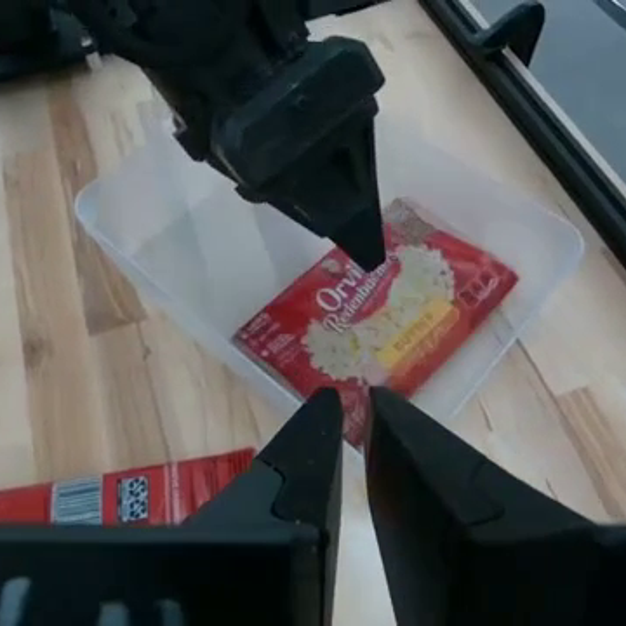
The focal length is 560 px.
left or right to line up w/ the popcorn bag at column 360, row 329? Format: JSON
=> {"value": "right"}
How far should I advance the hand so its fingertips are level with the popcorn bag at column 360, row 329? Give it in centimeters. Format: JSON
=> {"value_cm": 20}
